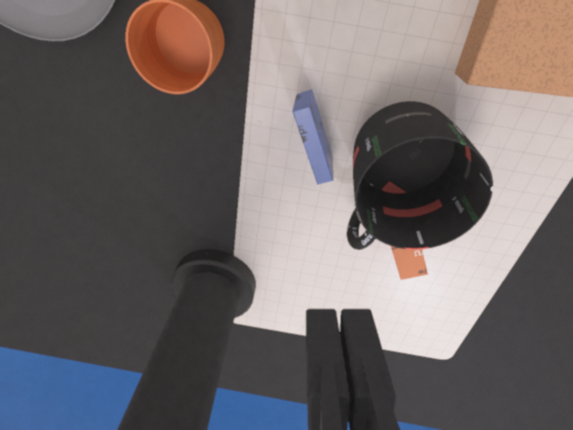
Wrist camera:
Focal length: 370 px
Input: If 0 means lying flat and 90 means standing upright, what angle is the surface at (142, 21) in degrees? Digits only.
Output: 88
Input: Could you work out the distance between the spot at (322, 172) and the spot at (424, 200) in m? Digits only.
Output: 0.093
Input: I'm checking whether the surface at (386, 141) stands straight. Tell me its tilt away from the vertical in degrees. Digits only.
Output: 0
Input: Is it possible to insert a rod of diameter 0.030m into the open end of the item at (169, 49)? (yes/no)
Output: yes
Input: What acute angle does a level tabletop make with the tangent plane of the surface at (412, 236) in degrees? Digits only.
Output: 90
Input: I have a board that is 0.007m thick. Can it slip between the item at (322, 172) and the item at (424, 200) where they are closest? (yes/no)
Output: yes
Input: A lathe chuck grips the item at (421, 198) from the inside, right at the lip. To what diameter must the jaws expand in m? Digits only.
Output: 0.084
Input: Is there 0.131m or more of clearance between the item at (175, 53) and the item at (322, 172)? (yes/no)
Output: no
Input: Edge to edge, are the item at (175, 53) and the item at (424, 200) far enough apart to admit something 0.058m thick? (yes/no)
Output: yes
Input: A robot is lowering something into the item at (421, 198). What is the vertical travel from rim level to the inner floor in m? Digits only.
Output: 0.073
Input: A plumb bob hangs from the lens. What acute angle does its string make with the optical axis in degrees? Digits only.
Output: 35
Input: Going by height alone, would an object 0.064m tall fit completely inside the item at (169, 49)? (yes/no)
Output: no
